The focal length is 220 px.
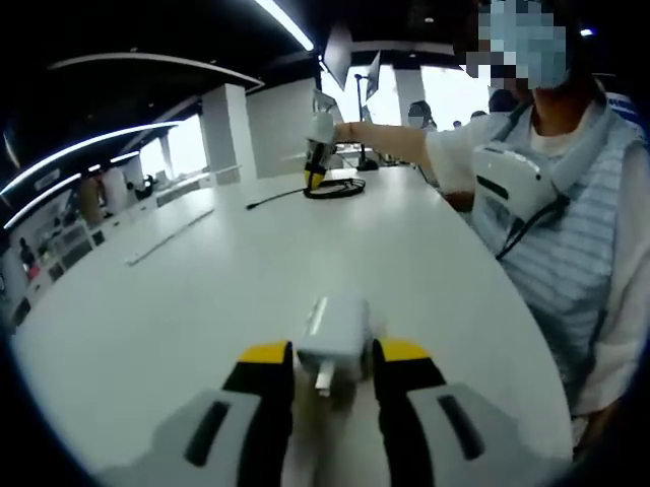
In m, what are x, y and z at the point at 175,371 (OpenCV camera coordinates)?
(-0.123, 0.103, 0.113)

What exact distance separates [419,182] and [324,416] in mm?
592

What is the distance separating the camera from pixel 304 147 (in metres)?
4.703

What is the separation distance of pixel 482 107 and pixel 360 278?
5675 millimetres

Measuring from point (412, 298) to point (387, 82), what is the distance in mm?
5190

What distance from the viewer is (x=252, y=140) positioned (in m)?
4.798

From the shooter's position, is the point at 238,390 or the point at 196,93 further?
the point at 196,93

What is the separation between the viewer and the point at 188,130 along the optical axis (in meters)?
4.425

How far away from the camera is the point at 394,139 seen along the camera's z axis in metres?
0.488

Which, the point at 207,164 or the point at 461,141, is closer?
the point at 461,141

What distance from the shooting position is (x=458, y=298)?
159mm

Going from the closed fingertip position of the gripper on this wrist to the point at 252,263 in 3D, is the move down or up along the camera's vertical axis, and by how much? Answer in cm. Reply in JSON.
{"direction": "up", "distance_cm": 2.4}

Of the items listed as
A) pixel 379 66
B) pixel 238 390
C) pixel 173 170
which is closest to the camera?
pixel 238 390

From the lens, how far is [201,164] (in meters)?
4.778

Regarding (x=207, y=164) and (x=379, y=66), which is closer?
(x=379, y=66)

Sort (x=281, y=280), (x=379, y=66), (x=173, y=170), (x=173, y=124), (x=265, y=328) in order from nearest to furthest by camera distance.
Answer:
(x=265, y=328)
(x=281, y=280)
(x=379, y=66)
(x=173, y=124)
(x=173, y=170)

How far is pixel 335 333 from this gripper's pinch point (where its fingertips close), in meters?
0.016

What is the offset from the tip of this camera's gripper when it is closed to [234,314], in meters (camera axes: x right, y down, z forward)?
(-0.086, 0.016, 0.053)

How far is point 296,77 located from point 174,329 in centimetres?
553.4

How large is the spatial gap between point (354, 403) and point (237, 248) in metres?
0.271

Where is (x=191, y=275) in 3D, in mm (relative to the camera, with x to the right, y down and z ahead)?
(-187, 45, 245)

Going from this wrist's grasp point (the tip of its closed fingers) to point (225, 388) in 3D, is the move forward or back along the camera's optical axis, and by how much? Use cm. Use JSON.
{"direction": "back", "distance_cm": 6.1}

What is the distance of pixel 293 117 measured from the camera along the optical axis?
4418 mm

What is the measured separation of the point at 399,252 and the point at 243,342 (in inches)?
7.50

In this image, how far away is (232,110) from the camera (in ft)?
11.631

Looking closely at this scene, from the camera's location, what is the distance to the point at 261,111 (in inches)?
174.80

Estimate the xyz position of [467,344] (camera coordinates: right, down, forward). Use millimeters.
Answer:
(98, 73, 117)
